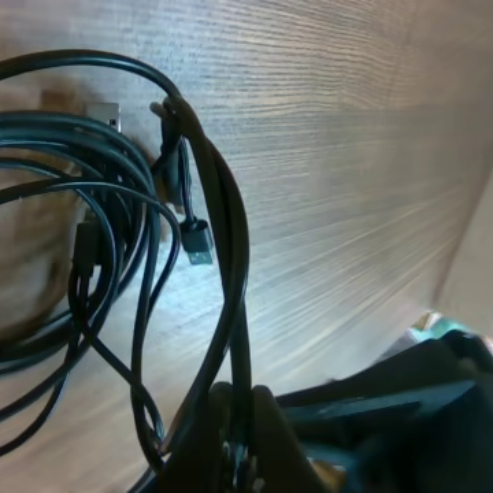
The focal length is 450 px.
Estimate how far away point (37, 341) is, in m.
0.18
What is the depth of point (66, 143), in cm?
14.8
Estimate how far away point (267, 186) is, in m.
0.27
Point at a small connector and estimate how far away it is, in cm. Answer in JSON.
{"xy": [196, 240], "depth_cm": 20.2}
